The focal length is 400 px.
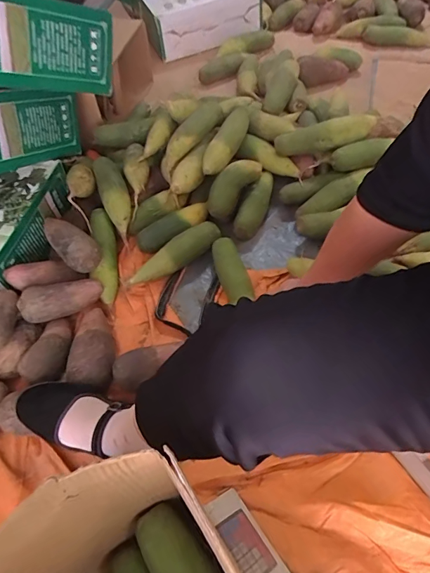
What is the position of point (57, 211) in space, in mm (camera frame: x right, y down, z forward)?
(-330, -158, 841)

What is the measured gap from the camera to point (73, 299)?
0.730 meters

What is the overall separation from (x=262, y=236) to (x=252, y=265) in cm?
8.3

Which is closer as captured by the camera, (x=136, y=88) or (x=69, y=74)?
(x=69, y=74)

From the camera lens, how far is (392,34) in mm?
1288

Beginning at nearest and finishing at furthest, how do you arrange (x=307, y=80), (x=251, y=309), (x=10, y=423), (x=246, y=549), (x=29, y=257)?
(x=251, y=309) → (x=246, y=549) → (x=10, y=423) → (x=29, y=257) → (x=307, y=80)

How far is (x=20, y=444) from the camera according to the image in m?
0.652

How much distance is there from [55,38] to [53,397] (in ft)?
1.905

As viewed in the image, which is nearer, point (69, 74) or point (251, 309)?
point (251, 309)

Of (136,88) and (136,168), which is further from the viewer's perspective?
(136,88)

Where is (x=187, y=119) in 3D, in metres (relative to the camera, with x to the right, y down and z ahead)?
(-0.059, -0.365, 0.876)

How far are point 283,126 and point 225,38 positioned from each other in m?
0.548

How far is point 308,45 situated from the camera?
1.380m

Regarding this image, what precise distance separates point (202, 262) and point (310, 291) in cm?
55.2

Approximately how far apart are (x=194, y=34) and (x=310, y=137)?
0.675 meters

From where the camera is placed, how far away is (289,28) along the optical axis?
54.76 inches

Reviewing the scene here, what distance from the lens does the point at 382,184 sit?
1.322 feet

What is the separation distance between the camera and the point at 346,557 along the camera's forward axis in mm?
532

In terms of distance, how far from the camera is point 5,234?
0.730 meters

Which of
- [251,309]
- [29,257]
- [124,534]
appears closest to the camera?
[251,309]

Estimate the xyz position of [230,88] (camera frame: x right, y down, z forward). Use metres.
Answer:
(0.050, -0.625, 1.265)

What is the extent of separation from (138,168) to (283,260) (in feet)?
1.188

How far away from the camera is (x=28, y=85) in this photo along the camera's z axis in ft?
2.238
